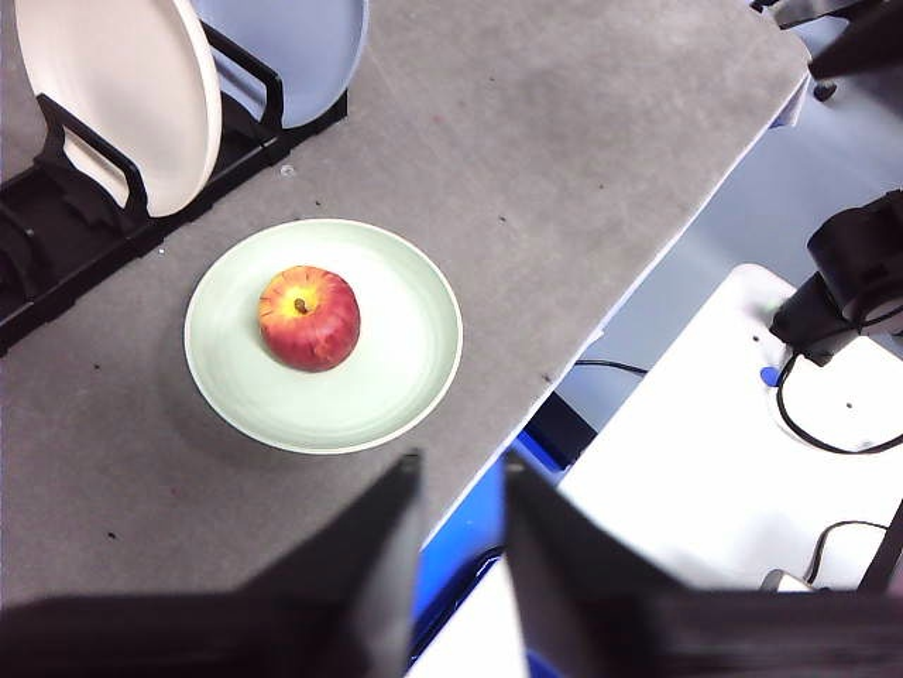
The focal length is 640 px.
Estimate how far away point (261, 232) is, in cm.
50.3
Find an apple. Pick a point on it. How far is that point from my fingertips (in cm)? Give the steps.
Where the fingertips would meet: pixel (461, 469), depth ~ 13.3 cm
Apple: pixel (308, 318), depth ~ 43.2 cm
Ahead = object depth - fingertip depth = 43.2 - 13.3 = 29.9 cm
Right of the fingertips ~ -10.3 cm
Down from the fingertips ~ -4.1 cm
Distance = sqrt(ahead**2 + right**2 + down**2) = sqrt(29.9**2 + (-10.3)**2 + (-4.1)**2) = 31.9 cm
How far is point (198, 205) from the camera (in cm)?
52.7
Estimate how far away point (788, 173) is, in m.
1.882
